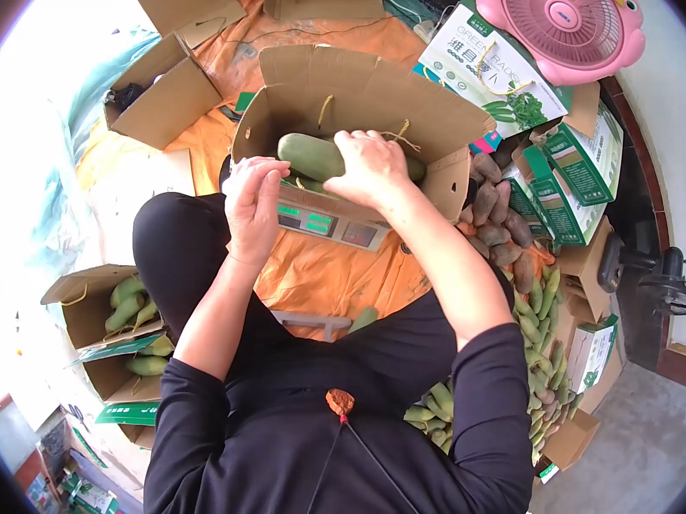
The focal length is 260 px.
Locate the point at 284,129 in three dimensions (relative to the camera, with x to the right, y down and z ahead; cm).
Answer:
(-13.0, -27.7, 51.6)

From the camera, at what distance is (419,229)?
26.7 cm

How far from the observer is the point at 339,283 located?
0.74 meters

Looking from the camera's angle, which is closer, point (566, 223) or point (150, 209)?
point (150, 209)

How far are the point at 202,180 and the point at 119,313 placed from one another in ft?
1.48

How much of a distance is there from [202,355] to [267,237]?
167mm

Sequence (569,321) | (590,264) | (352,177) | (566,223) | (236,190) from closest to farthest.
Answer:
(236,190) < (352,177) < (566,223) < (590,264) < (569,321)

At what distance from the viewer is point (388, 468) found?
18.0cm

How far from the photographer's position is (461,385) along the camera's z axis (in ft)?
0.79

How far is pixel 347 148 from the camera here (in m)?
0.30

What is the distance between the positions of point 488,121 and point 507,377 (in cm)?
32.9

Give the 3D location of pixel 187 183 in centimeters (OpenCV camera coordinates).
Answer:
(-46.0, -21.4, 65.7)

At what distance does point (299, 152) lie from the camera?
13.03 inches

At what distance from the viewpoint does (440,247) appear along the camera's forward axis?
26.0 cm

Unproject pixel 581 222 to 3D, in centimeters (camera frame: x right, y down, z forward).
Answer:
(71.3, -10.3, 53.9)

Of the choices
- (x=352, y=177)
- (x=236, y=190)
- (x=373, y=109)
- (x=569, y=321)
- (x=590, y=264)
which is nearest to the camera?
(x=236, y=190)

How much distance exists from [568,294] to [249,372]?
50.57 inches

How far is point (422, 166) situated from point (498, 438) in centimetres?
52.4

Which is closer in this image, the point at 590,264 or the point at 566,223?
the point at 566,223

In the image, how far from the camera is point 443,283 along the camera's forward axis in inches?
10.42

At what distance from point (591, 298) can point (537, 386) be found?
0.45 m

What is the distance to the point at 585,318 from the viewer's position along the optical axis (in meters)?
0.88
